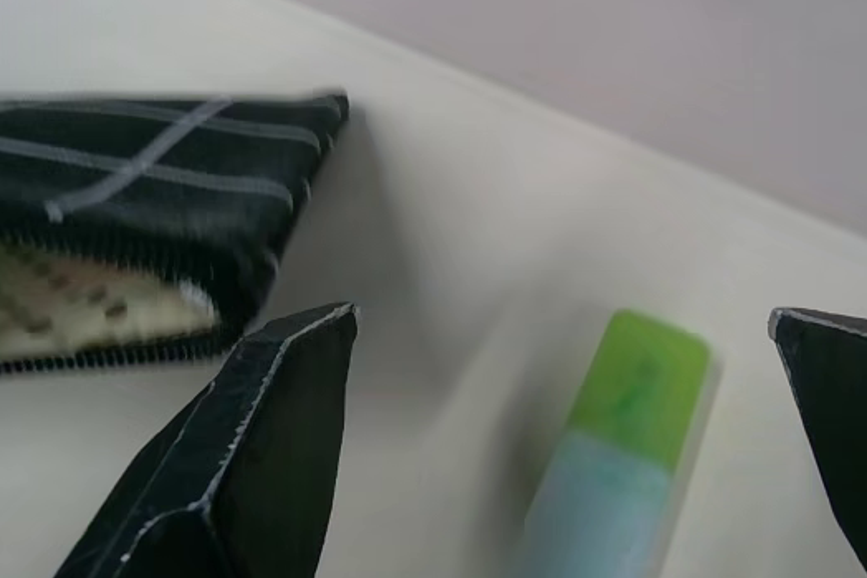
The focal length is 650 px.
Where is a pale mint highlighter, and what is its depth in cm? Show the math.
Position in the image: (603, 497)
Endpoints: (548, 467), (668, 507)
Size in pixels = sqrt((668 - 548)**2 + (507 - 467)**2) = 126 px
Real size ~ 2.7 cm
Distance = focal length * real size / size in pixels = 650 * 2.7 / 126 = 13.9 cm
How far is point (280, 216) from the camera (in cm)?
14.6
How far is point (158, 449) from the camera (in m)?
0.061
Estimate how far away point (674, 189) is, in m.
0.210
